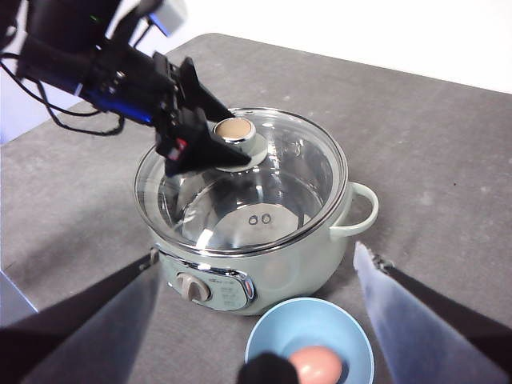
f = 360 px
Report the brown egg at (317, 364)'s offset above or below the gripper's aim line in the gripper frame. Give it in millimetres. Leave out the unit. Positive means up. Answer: -211
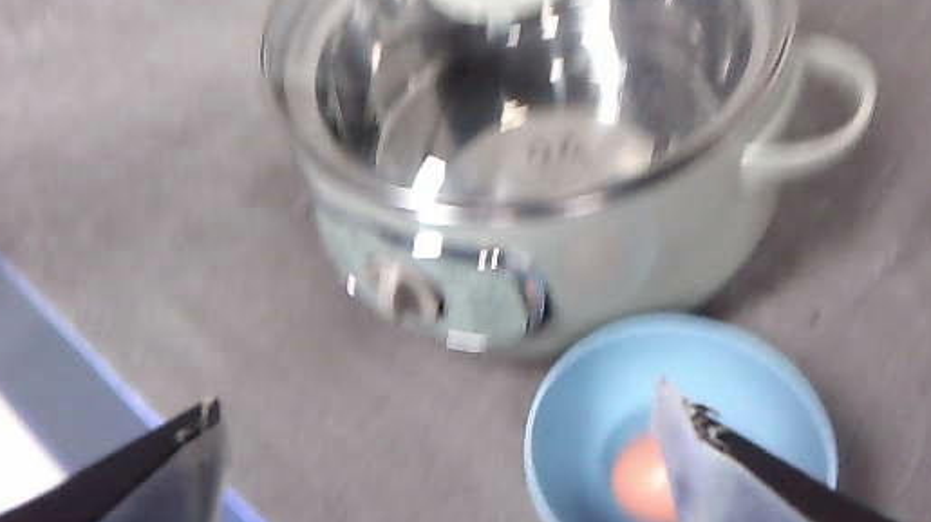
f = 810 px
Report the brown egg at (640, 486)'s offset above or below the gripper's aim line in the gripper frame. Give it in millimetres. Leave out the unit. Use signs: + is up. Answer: -141
